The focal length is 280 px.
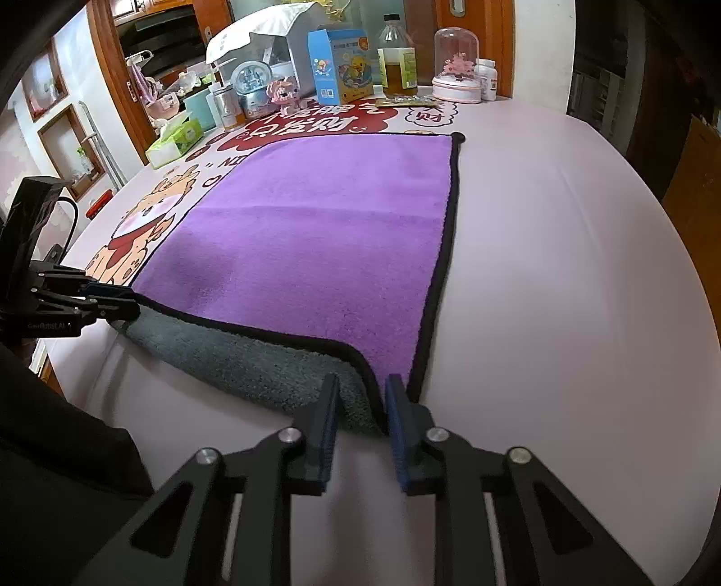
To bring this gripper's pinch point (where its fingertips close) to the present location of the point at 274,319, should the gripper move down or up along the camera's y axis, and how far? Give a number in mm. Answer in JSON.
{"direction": "up", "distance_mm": 31}

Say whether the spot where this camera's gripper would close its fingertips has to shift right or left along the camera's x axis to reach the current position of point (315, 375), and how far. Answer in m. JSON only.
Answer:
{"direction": "left", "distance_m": 0.025}

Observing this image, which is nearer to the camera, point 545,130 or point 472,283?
point 472,283

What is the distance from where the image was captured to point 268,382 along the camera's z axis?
0.14 m

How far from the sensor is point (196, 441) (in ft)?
0.43

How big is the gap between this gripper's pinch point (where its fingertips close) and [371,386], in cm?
0.4

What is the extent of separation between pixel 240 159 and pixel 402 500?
448mm

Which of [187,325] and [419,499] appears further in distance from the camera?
[187,325]

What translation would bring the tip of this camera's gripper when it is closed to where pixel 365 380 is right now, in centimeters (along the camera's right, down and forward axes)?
(0.1, -0.2, 0.4)

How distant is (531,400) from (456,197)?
0.18m

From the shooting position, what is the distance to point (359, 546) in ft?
0.32

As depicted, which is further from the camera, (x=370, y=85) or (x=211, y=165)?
(x=370, y=85)

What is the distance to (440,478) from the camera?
0.06m

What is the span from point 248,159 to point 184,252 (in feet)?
0.61

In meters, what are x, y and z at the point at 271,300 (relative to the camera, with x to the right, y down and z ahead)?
(-0.060, -0.006, 0.178)

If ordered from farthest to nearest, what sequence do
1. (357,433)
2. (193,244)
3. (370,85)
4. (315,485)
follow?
1. (370,85)
2. (193,244)
3. (357,433)
4. (315,485)

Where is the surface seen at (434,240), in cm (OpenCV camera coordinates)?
(5.3, -5.1, 19.1)

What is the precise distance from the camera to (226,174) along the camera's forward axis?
32.2 centimetres

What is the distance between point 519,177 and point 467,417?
255 millimetres

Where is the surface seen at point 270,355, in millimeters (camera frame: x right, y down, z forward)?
(-52, 26, 151)

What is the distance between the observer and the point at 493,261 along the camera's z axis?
17.8 cm

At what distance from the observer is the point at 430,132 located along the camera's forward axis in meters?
0.32

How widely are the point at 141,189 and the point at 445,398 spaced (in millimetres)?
650

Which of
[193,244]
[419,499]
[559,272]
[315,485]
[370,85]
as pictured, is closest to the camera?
[315,485]

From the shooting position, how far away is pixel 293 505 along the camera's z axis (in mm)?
111

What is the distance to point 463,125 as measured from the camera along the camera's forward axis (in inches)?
13.02

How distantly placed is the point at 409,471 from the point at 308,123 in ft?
1.66
